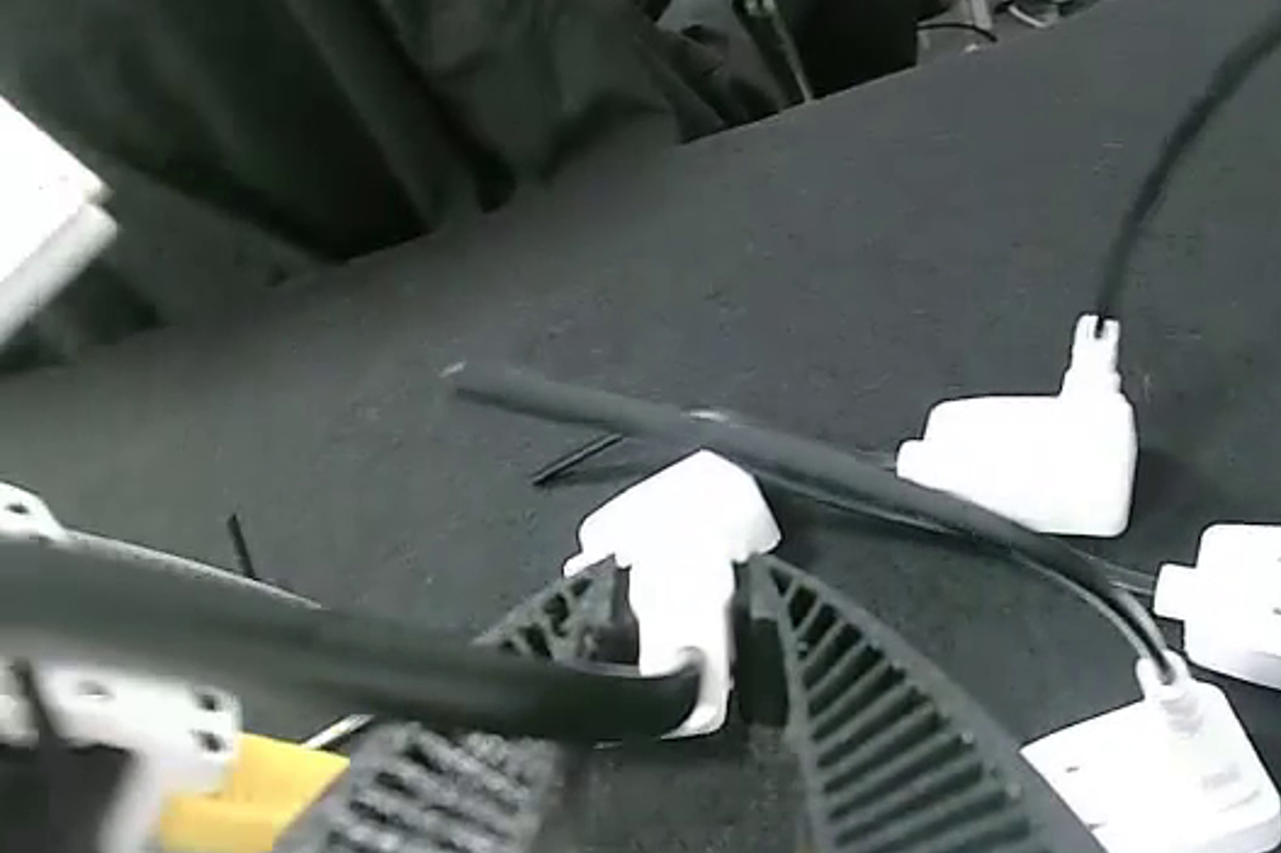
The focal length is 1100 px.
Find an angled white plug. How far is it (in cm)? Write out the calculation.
Position in the image: (1036, 455)
Edge pixels: (927, 425), (1133, 425)
Size in pixels = 1133 − 927 = 206 px
True size ≈ 5.0 cm
Depth = focal length × true size / size in pixels = 1100 × 5.0 / 206 = 26.7 cm
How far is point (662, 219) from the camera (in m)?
0.40
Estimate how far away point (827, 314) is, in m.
0.34
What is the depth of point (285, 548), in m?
0.38
